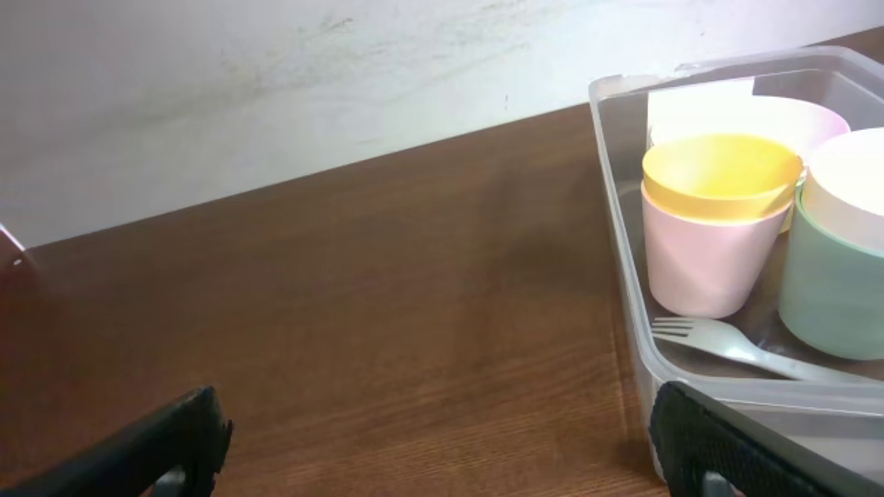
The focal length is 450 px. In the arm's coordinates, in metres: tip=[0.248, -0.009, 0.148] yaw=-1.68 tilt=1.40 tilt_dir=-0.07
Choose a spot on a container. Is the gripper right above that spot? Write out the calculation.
Container: pixel (823, 414)
Spot straight below the gripper: below the image
Offset right in the image ≈ 0.113 m
Offset up in the image ≈ 0.030 m
Image right, in the arm's axes = (cos(yaw), sin(yaw)) = (cos(-1.68), sin(-1.68)) = (-0.109, -0.994)
Image up, in the arm's axes = (-sin(yaw), cos(yaw)) = (0.994, -0.109)
Move = offset right × image right + offset up × image up = 0.113 × (-0.109, -0.994) + 0.030 × (0.994, -0.109) = (0.018, -0.116) m
Target = tip + move = (0.248, -0.009) + (0.018, -0.116) = (0.266, -0.125) m
Distance to move = √(0.018² + (-0.116)²) = 0.117 m
Lined up (within 0.02 m)? 0.117 ≥ 0.02, so no
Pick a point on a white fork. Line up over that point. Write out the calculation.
White fork: pixel (710, 336)
Spot straight below the gripper: below the image
Offset right in the image ≈ 0.133 m
Offset up in the image ≈ 0.129 m
Image right, in the arm's axes = (cos(yaw), sin(yaw)) = (cos(-1.68), sin(-1.68)) = (-0.109, -0.994)
Image up, in the arm's axes = (-sin(yaw), cos(yaw)) = (0.994, -0.109)
Move = offset right × image right + offset up × image up = 0.133 × (-0.109, -0.994) + 0.129 × (0.994, -0.109) = (0.114, -0.146) m
Target = tip + move = (0.248, -0.009) + (0.114, -0.146) = (0.362, -0.155) m
Distance to move = √(0.114² + (-0.146)²) = 0.185 m
Lined up already (within 0.02 m)? 0.185 ≥ 0.02, so no
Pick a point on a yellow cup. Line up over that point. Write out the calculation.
Yellow cup: pixel (720, 177)
Spot straight below the gripper: below the image
Offset right in the image ≈ 0.154 m
Offset up in the image ≈ 0.185 m
Image right, in the arm's axes = (cos(yaw), sin(yaw)) = (cos(-1.68), sin(-1.68)) = (-0.109, -0.994)
Image up, in the arm's axes = (-sin(yaw), cos(yaw)) = (0.994, -0.109)
Move = offset right × image right + offset up × image up = 0.154 × (-0.109, -0.994) + 0.185 × (0.994, -0.109) = (0.167, -0.173) m
Target = tip + move = (0.248, -0.009) + (0.167, -0.173) = (0.415, -0.182) m
Distance to move = √(0.167² + (-0.173)²) = 0.240 m
Lined up already (within 0.02 m)? 0.240 ≥ 0.02, so no
